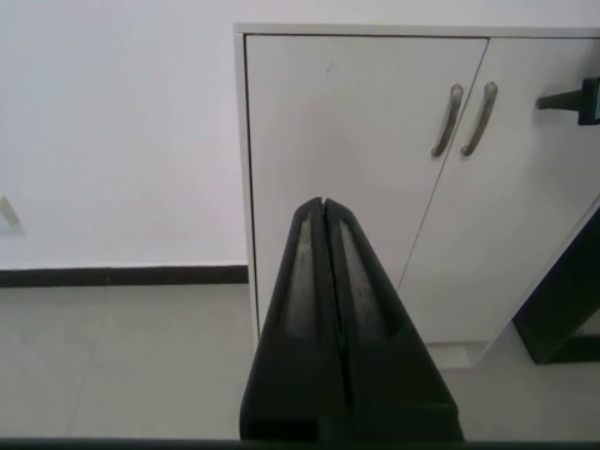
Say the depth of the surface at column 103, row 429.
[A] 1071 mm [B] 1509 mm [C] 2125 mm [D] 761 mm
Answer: D
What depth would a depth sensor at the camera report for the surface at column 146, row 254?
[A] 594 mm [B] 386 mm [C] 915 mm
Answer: C
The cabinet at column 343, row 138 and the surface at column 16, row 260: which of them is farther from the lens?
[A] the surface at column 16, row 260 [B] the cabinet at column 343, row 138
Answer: A
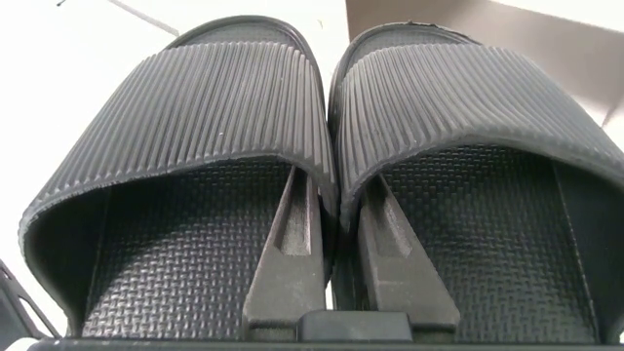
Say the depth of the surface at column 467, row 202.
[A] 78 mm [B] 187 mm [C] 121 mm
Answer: C
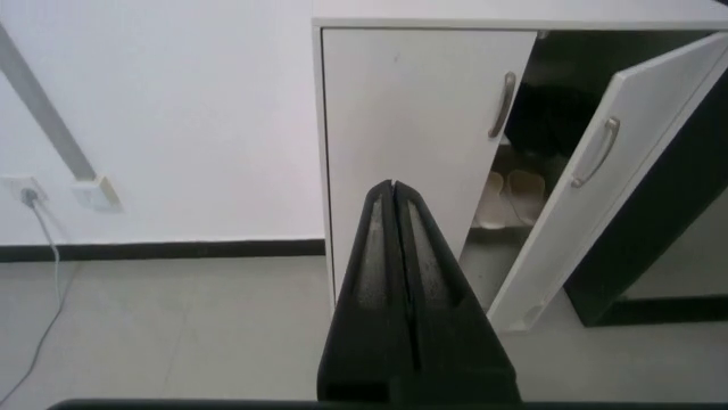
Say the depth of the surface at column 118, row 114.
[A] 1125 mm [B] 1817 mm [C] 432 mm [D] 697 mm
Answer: D
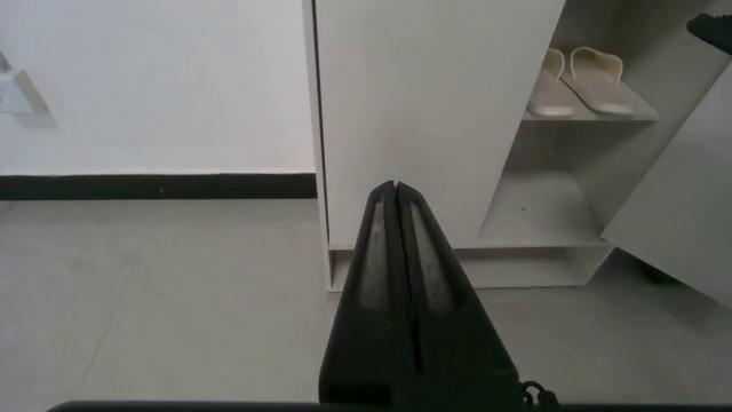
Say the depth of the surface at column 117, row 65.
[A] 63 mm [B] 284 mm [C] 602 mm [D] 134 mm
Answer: C
